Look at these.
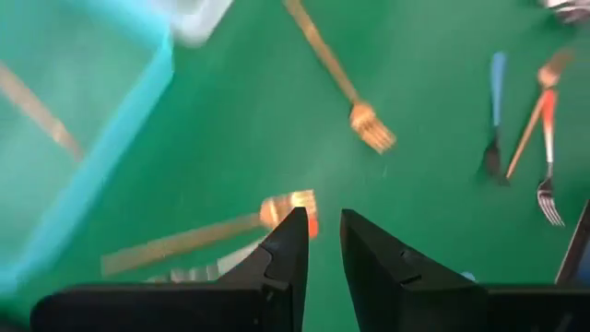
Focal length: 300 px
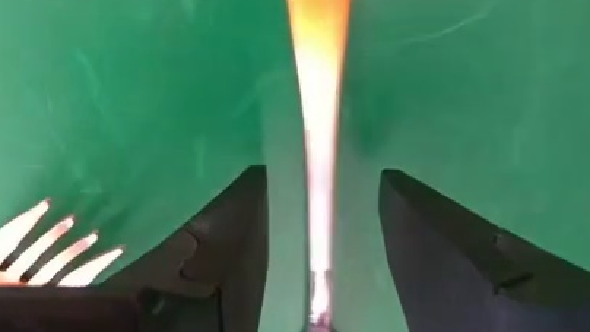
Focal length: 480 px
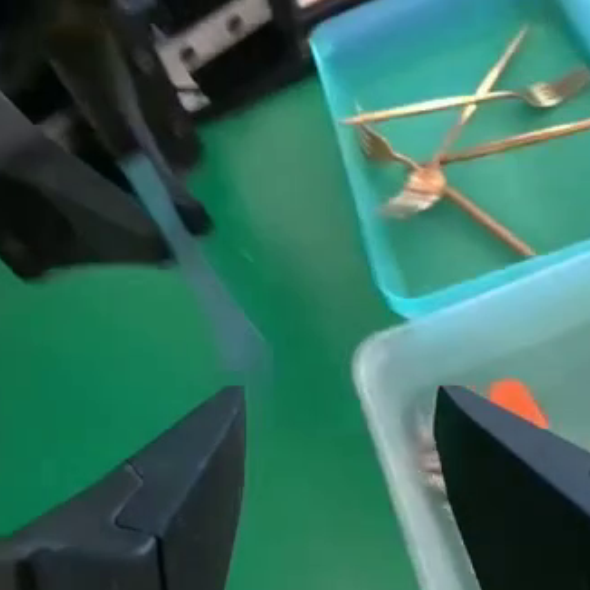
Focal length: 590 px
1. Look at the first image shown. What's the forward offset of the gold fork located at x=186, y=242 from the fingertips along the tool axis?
6.3 in.
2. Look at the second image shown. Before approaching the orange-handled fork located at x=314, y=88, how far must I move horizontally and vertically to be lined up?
Left 0.1 in, then up 0.9 in.
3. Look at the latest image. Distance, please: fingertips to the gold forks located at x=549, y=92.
15.4 in.
